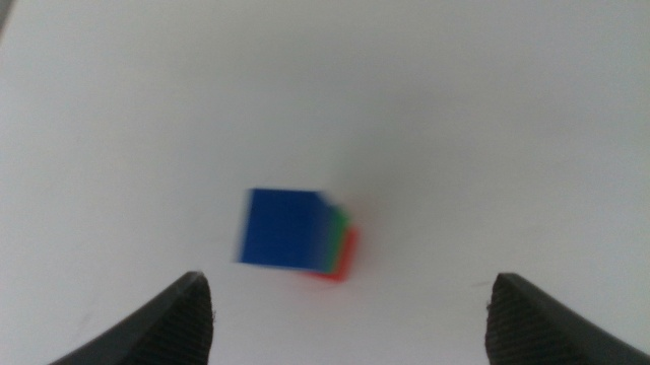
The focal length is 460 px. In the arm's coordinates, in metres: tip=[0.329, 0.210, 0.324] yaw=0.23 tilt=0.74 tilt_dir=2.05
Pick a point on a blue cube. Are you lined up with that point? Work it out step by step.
Blue cube: at (282, 232)
Spot straight below the gripper: (410, 343)
Gap right in the image ≈ -0.070 m
Gap up in the image ≈ 0.065 m
Image right, in the arm's axes = (cos(yaw), sin(yaw)) = (cos(0.23), sin(0.23)) = (0.974, 0.228)
Image up, in the arm's axes = (-sin(yaw), cos(yaw)) = (-0.228, 0.974)
Move = gap right × image right + gap up × image up = -0.070 × (0.974, 0.228) + 0.065 × (-0.228, 0.974) = (-0.083, 0.047) m
New position = tip + move = (0.329, 0.210) + (-0.083, 0.047) = (0.246, 0.257) m
Distance to move = √((-0.083)² + 0.047²) = 0.095 m
Lined up (within 0.02 m)? 0.095 ≥ 0.02, so no
